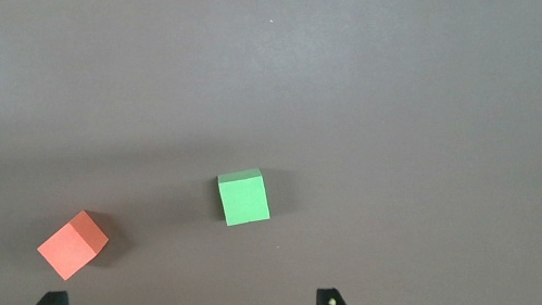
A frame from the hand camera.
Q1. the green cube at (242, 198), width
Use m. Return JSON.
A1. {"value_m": 0.060}

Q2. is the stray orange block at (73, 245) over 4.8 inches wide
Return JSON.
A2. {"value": false}

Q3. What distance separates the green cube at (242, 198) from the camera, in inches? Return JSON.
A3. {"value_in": 22.0}

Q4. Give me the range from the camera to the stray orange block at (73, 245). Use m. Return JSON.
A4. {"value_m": 0.570}

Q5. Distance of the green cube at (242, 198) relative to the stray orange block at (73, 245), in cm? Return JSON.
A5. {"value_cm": 24.0}

